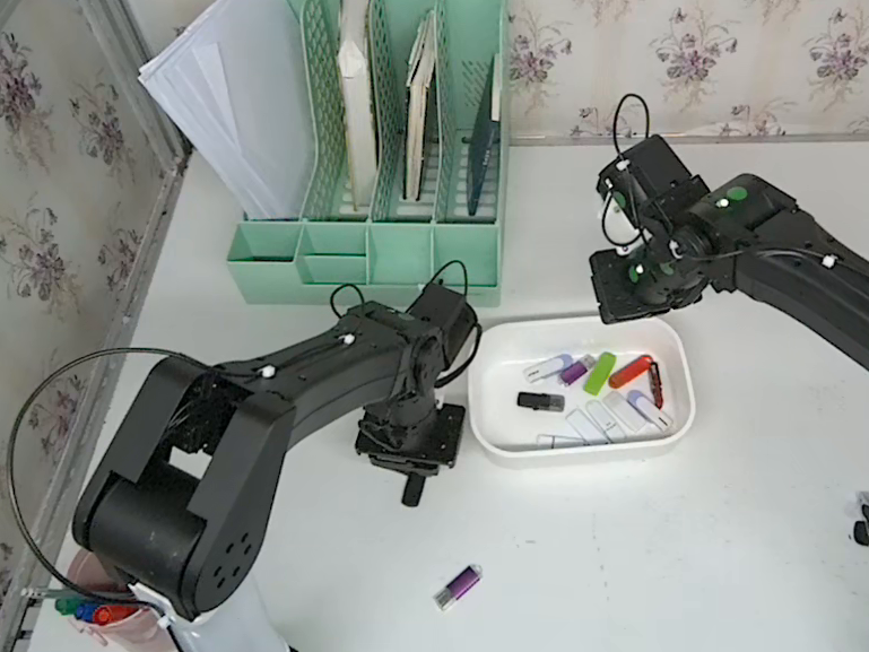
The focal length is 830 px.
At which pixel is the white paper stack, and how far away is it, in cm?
(257, 122), 99.4 cm
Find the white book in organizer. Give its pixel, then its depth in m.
(361, 123), 1.011 m
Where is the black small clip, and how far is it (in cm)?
(867, 531), 86.1 cm
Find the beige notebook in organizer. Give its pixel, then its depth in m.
(418, 120), 1.034 m
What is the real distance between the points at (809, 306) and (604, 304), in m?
0.237
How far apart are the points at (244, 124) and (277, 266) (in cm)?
17.4
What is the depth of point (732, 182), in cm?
65.5
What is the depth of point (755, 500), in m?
0.889
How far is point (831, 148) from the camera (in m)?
1.242
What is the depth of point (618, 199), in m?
0.703
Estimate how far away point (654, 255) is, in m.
0.710
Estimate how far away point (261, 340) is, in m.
0.609
